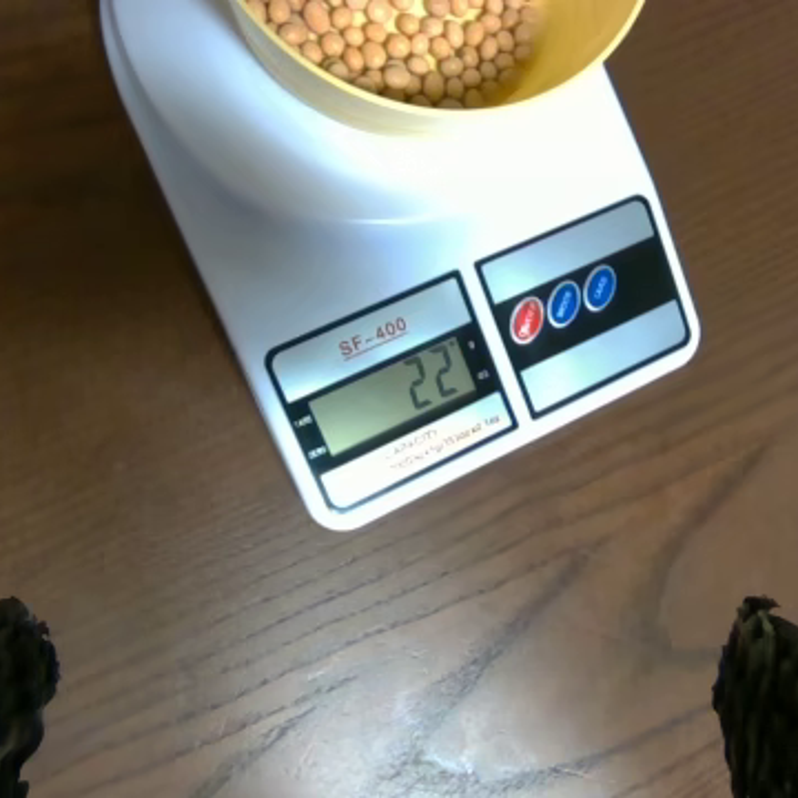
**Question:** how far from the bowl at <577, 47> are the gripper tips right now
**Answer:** Approximately 15.8 cm.

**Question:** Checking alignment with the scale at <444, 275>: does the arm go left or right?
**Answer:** Looks like right.

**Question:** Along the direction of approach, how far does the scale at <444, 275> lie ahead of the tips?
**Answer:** 15.2 cm along the approach axis.

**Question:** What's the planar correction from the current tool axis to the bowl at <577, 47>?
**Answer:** It's 4.7 cm to the right and 7.2 cm up.

